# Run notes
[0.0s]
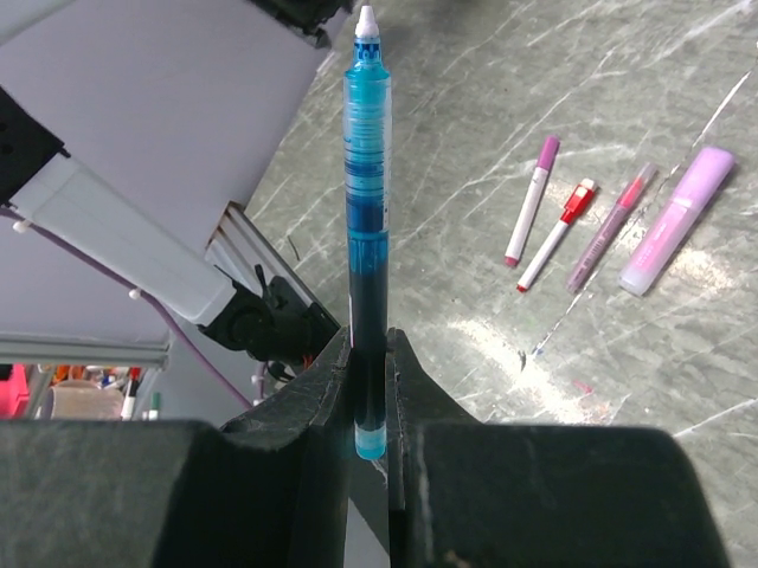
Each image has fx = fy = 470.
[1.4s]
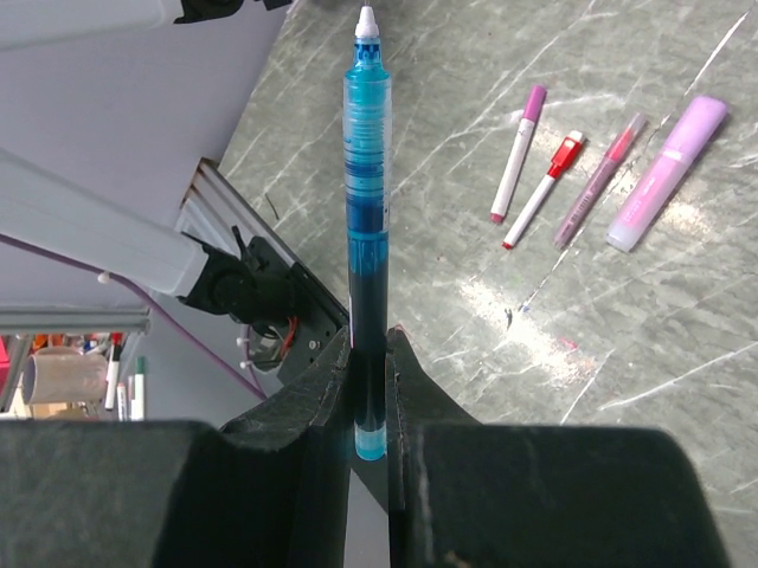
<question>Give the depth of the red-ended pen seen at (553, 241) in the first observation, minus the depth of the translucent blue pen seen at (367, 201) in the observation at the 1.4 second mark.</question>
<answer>30.6 cm.</answer>
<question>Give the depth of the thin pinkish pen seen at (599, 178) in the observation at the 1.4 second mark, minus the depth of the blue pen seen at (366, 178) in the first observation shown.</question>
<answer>26.8 cm.</answer>
